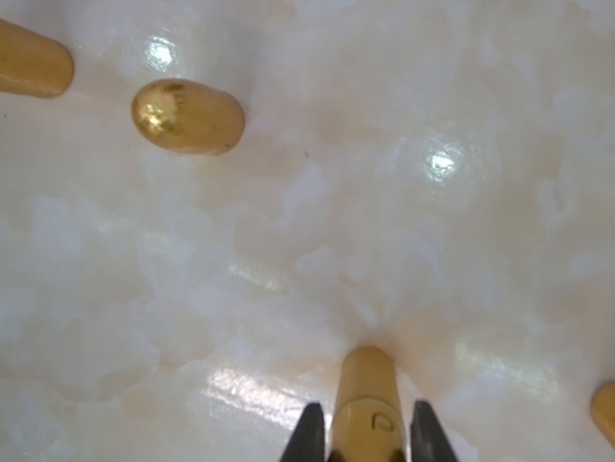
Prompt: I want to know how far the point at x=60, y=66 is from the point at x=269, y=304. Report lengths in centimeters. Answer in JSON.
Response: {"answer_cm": 9.3}

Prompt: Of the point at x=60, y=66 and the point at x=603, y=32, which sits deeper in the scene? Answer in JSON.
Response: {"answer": "point at x=60, y=66"}

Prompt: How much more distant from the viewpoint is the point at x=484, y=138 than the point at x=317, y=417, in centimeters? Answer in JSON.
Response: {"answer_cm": 3.2}

